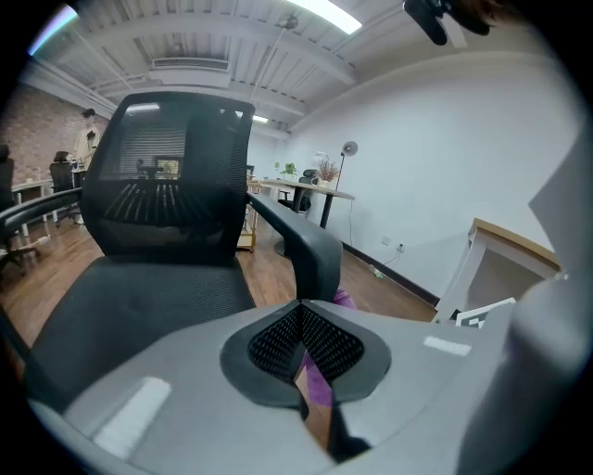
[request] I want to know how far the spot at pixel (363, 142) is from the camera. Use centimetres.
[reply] ~169.4 cm
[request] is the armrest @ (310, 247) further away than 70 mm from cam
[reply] Yes
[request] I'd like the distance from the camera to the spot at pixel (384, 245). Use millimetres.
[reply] ~1477 mm
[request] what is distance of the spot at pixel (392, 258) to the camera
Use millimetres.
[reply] ~1388 mm
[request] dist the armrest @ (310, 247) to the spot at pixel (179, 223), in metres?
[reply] ~0.375 m
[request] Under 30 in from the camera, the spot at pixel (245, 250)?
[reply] No
